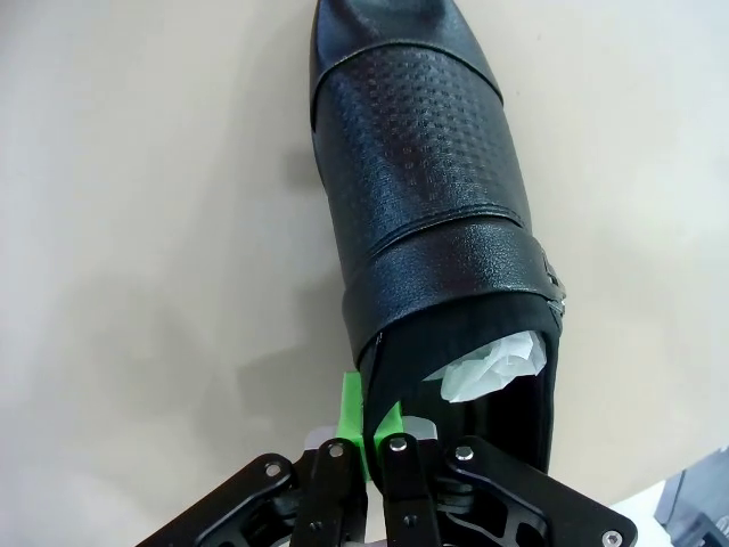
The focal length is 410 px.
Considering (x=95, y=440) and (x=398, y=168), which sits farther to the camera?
(x=95, y=440)

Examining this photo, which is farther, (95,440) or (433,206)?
(95,440)

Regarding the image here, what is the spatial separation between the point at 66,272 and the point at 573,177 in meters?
0.28

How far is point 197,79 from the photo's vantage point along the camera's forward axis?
167mm

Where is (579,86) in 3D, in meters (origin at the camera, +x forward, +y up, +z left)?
(0.195, 0.109, -0.118)

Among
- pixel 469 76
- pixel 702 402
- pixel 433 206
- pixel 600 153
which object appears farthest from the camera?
pixel 702 402

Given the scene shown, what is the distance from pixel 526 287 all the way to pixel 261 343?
0.13m

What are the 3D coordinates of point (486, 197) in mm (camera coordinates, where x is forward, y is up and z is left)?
(121, 25, -36)

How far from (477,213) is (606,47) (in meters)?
0.18

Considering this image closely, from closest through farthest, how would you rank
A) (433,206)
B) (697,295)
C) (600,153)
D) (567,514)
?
(567,514)
(433,206)
(600,153)
(697,295)

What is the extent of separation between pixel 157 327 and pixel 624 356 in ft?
0.91

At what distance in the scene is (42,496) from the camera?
192 mm

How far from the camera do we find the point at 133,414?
19.2 cm

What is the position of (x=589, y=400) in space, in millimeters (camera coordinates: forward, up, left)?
(235, -78, -143)

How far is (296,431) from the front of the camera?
0.21 metres

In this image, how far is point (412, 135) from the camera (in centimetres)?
12.7

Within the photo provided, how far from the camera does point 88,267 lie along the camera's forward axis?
0.17 metres

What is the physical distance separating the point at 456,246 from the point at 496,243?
1.2 centimetres

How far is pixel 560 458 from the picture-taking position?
0.24 m

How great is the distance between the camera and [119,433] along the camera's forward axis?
19.3 cm

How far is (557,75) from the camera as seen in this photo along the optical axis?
0.19m

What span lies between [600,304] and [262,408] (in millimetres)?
202

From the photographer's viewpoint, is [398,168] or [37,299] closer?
[398,168]
